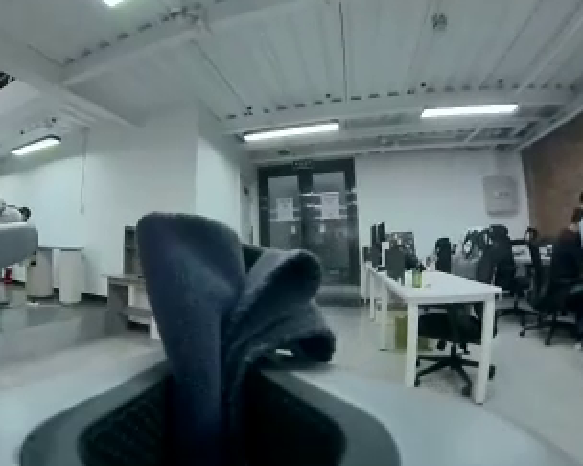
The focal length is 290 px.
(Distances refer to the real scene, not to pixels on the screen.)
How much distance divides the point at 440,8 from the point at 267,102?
2.197 m

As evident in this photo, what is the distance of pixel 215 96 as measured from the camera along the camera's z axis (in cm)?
315.4

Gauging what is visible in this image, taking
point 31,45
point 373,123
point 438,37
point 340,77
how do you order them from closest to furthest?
point 31,45 < point 438,37 < point 340,77 < point 373,123

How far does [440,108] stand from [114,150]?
4088 mm

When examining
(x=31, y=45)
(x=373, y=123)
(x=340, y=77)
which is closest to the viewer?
(x=31, y=45)

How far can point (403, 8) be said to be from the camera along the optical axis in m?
1.978

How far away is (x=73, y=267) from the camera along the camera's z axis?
2.915 metres

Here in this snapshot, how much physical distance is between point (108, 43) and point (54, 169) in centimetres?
264.2

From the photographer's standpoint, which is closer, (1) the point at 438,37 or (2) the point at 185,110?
(1) the point at 438,37

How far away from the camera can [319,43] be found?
7.855 ft

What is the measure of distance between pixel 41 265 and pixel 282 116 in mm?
3889

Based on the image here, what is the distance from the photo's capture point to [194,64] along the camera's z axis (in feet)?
8.078

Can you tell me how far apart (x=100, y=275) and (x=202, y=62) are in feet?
9.379

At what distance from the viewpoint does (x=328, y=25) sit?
2163 mm

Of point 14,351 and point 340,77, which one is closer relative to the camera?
point 14,351

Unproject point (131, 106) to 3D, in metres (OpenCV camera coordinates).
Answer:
(-1.977, -1.624, 3.040)

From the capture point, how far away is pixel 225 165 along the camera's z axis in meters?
3.891

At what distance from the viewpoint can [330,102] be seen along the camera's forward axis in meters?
3.580

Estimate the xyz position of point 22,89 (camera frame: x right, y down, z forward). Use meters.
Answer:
(-2.964, -1.638, 2.082)

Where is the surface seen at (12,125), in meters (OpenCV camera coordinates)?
(-3.751, -1.467, 2.580)

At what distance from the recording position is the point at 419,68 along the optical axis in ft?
9.388

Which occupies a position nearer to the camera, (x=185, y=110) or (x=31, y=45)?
(x=31, y=45)

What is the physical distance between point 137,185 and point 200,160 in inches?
34.38
